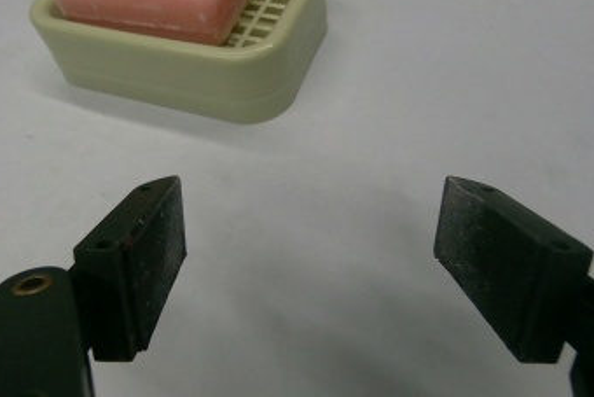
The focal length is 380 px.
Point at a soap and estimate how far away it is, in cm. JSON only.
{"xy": [147, 4], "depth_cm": 15.0}
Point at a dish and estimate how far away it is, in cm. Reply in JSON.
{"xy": [191, 67], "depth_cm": 14.7}
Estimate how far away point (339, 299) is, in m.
0.122
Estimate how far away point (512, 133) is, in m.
0.150
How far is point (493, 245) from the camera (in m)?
0.079
